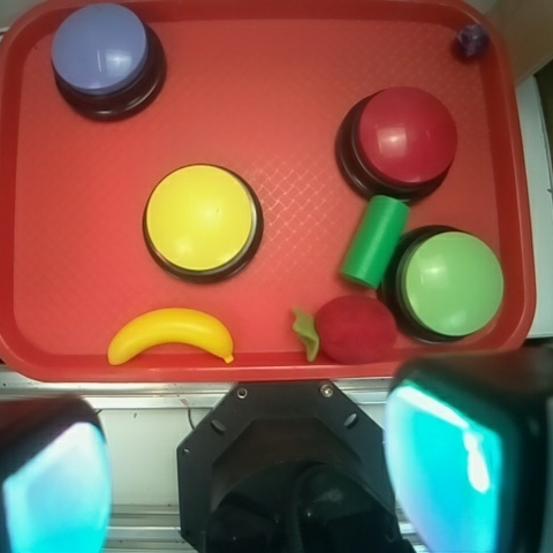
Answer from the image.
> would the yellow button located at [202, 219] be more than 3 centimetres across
yep
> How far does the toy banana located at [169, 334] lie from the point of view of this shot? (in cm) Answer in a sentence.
The toy banana located at [169, 334] sits 25.9 centimetres from the camera.
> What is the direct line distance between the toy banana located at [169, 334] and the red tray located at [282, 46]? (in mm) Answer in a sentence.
Between the toy banana located at [169, 334] and the red tray located at [282, 46], the distance is 238 millimetres.
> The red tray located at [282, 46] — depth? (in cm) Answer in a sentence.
The distance between the lens and the red tray located at [282, 46] is 29.2 centimetres.
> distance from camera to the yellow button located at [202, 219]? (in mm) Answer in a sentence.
The distance from the camera to the yellow button located at [202, 219] is 248 millimetres.
